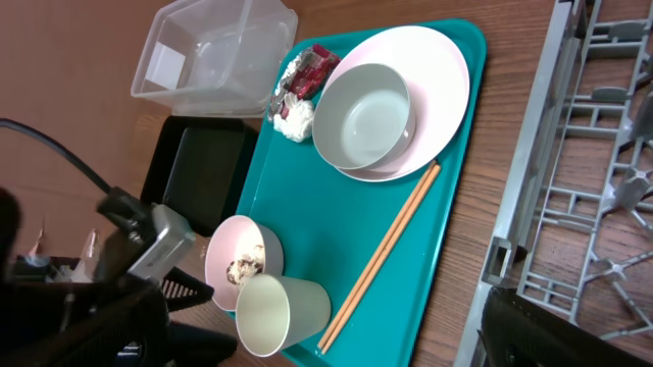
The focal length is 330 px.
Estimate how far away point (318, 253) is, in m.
0.406
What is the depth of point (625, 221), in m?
0.243
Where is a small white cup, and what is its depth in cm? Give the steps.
Pixel: (275, 314)
Opposite edges: (237, 327), (322, 287)
Size in the image = sqrt((322 - 237)**2 + (327 - 287)**2) = 94 px
Physical size ~ 9.9 cm
Distance from the camera = focal length * physical size / size in the image = 330 * 9.9 / 94 = 34.8 cm
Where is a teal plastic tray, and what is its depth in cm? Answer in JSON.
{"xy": [328, 212], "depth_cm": 41.2}
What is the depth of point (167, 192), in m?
0.661
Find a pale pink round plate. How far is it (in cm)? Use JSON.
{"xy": [413, 49], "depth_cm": 37.4}
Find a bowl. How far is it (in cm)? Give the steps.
Pixel: (363, 122)
Opposite edges: (364, 64), (364, 167)
Size in the image = 167 - 64 = 103 px
Physical size ~ 11.6 cm
Distance from the camera = focal length * physical size / size in the image = 330 * 11.6 / 103 = 37.2 cm
